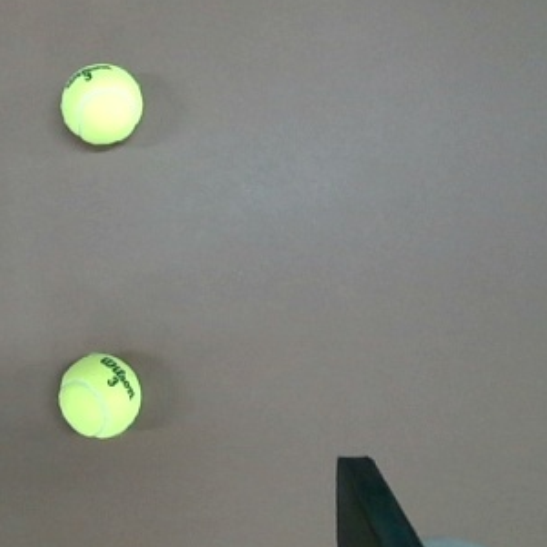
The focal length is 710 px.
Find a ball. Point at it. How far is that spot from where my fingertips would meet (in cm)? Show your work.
Where the fingertips would meet: pixel (129, 471), depth: about 16.4 cm
Ball: pixel (101, 394), depth: about 56.2 cm
Forward = object depth - fingertip depth = 56.2 - 16.4 = 39.8 cm
Right of the fingertips: about -4.9 cm
Down from the fingertips: about 8.4 cm
Straight-line distance = sqrt(forward^2 + right^2 + down^2) = sqrt(39.8^2 + (-4.9)^2 + 8.4^2) = 41.0 cm
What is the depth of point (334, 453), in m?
0.62
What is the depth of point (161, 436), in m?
0.62
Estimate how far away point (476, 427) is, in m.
0.62
